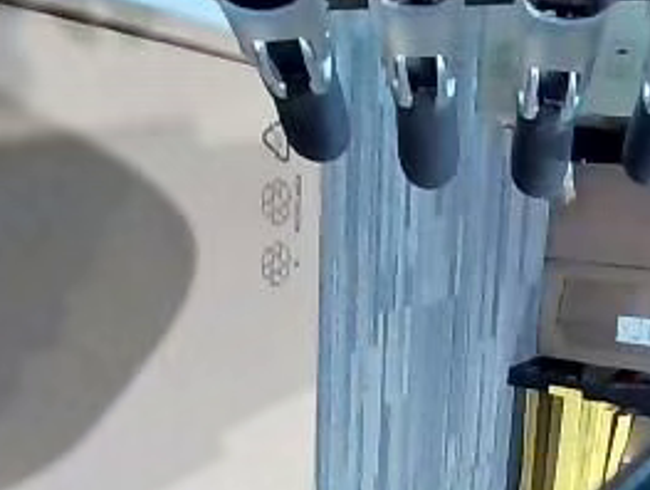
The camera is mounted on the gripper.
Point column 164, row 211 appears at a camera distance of 34.5 cm.
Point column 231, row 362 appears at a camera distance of 38.3 cm.
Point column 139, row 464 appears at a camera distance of 34.3 cm.
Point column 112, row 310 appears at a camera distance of 32.7 cm.
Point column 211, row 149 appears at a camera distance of 36.3 cm.
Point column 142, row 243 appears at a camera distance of 33.6 cm.
